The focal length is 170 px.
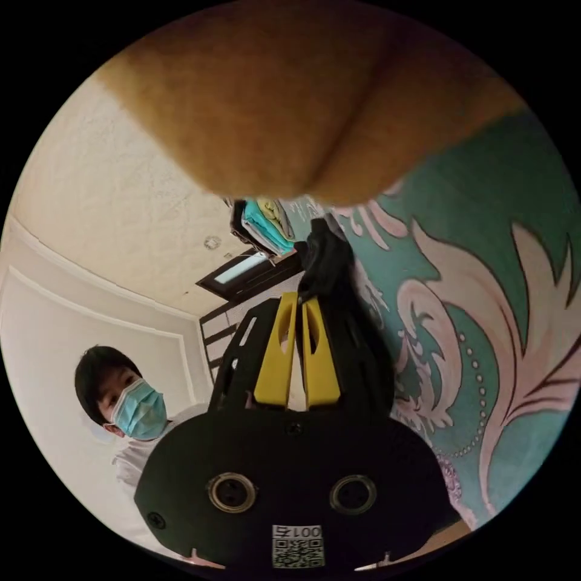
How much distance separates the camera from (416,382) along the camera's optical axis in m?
0.100

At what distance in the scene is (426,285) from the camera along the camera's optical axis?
6.3 centimetres

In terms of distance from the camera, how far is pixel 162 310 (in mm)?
2979

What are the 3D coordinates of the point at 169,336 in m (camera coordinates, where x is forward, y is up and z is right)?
(2.902, -0.784, -2.522)

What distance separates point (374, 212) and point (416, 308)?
0.057m

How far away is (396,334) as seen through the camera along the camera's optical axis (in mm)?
119

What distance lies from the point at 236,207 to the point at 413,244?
0.798 m

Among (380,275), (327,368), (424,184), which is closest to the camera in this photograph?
(424,184)

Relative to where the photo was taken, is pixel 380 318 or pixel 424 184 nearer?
pixel 424 184

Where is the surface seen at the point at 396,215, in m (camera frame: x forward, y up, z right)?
(0.063, 0.037, 0.047)

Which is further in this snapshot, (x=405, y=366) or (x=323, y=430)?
(x=405, y=366)

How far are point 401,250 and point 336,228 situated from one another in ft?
0.277

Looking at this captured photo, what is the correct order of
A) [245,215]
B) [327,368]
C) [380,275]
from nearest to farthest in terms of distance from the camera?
[327,368] → [380,275] → [245,215]

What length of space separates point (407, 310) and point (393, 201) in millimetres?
64

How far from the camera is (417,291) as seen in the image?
0.237 ft

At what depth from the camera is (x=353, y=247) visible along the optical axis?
135mm

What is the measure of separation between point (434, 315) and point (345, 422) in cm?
6.2

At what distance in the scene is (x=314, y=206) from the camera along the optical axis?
0.190 meters

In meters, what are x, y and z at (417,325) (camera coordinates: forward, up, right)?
(0.082, -0.016, 0.073)

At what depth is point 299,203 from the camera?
269 millimetres

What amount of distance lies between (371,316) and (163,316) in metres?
3.952

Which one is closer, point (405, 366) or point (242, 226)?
point (405, 366)

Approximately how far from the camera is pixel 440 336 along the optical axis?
0.061 metres
